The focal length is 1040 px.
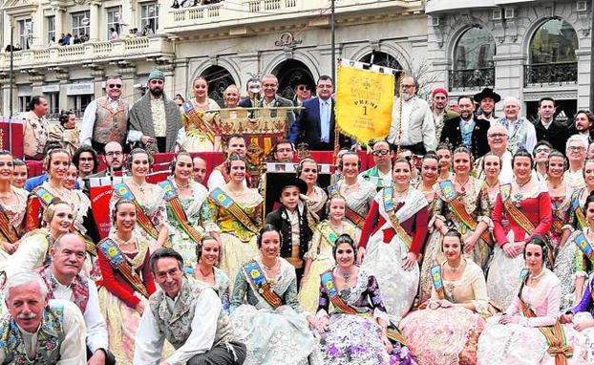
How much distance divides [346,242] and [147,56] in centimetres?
2812

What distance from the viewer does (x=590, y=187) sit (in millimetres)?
9352

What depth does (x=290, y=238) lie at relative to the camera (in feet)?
31.7

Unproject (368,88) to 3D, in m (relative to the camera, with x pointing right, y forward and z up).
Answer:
(0.76, 11.14, 1.01)

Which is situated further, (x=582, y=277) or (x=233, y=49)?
(x=233, y=49)

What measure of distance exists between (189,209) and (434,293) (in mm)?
2347

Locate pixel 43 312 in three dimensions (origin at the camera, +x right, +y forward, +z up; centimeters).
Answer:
(-140, 575, -72)

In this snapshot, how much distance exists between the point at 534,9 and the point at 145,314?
21535mm

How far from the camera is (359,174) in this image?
10.4 m

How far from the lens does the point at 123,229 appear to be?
8539 millimetres

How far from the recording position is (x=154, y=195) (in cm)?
930

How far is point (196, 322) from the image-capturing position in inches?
256

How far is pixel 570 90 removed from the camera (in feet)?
85.3

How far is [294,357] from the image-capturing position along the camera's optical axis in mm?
8156

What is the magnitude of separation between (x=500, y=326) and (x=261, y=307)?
1945 millimetres

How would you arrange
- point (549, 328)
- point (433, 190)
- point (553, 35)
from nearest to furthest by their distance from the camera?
point (549, 328), point (433, 190), point (553, 35)

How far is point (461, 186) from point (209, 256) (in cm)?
256

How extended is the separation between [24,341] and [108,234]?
342cm

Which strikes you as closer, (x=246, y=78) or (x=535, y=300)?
(x=535, y=300)

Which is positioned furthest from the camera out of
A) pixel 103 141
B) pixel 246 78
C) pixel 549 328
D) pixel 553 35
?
pixel 246 78

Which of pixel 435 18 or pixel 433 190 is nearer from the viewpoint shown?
pixel 433 190

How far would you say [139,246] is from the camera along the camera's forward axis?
861cm

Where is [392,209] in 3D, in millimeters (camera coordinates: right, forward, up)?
(875, 9586, -251)
